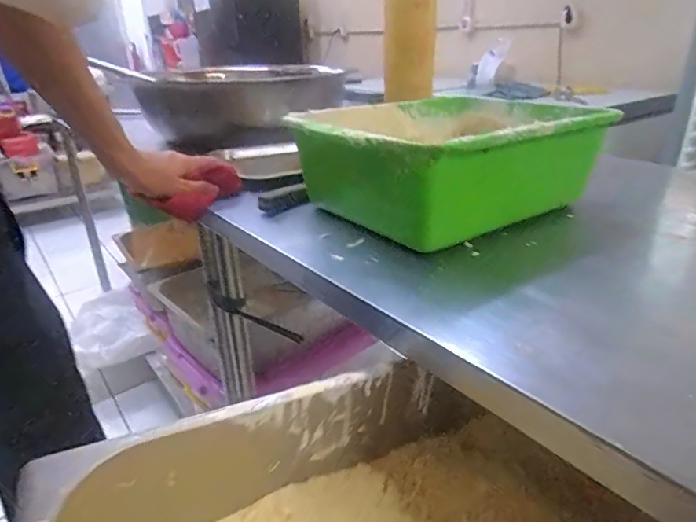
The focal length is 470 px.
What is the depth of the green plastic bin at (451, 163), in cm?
59.0
